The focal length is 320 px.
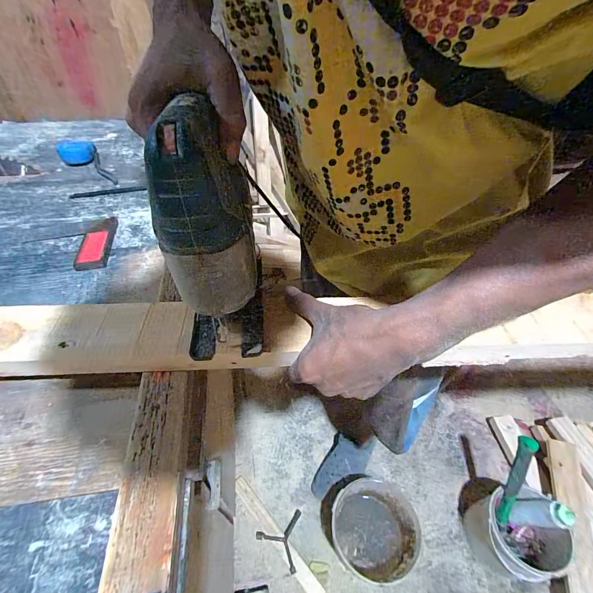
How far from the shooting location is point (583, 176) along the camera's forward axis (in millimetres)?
222

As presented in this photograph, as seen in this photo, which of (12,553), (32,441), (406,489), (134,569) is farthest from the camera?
(406,489)

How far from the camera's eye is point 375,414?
60.5 cm

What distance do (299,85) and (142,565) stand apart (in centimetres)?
33.6

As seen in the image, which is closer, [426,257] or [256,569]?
[426,257]

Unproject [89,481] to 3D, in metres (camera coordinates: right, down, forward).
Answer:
(-0.185, 0.166, 0.284)

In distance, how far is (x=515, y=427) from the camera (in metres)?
1.021

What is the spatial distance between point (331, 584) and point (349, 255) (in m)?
0.871

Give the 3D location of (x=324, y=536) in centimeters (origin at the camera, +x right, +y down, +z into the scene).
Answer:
(7.7, 65.5, 86.5)

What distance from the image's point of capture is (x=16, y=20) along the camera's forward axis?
1.208 meters

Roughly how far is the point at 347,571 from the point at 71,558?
32.05 inches

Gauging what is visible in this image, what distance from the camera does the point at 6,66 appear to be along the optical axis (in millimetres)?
1293

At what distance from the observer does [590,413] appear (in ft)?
3.653

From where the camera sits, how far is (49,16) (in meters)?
1.206

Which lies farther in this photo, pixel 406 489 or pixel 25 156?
pixel 406 489

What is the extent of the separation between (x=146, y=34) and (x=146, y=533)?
1632 millimetres

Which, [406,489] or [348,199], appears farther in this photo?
[406,489]

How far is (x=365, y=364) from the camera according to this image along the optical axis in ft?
0.883

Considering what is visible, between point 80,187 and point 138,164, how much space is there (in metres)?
0.134

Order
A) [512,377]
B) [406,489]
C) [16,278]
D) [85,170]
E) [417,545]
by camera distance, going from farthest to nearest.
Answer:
1. [512,377]
2. [406,489]
3. [417,545]
4. [85,170]
5. [16,278]

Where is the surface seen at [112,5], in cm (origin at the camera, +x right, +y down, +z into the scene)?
(-67.9, -107.7, 117.3)

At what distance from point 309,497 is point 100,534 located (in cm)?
79.3

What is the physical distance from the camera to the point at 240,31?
0.700 ft
